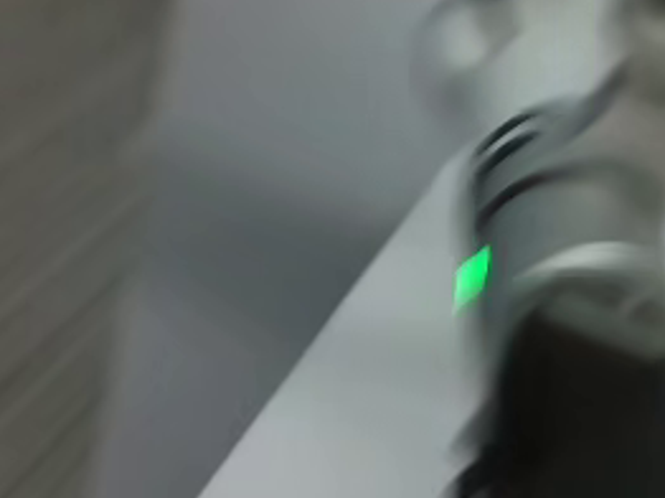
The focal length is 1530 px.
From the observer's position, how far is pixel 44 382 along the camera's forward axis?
1.993 metres

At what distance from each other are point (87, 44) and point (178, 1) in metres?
2.114

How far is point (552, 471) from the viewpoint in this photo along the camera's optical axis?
334 millimetres

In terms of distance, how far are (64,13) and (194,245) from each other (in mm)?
2189

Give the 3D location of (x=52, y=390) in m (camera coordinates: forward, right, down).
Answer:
(1.985, -0.345, 0.176)

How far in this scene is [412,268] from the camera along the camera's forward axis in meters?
0.692

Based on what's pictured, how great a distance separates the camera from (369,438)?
574 mm

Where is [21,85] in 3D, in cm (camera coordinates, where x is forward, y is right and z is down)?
(272.6, -52.4, -28.0)

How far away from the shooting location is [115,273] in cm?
225.1

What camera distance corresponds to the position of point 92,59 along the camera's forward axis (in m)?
2.882

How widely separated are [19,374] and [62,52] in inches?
40.16

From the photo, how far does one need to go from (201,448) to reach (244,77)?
0.249 metres

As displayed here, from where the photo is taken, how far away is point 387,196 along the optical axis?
2.835 feet

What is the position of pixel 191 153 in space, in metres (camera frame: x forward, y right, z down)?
(0.902, -0.080, -0.055)

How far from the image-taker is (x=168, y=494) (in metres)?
1.009

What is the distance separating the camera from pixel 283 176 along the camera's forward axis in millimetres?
885

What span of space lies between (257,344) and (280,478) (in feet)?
1.297

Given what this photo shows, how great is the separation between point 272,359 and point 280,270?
59 mm
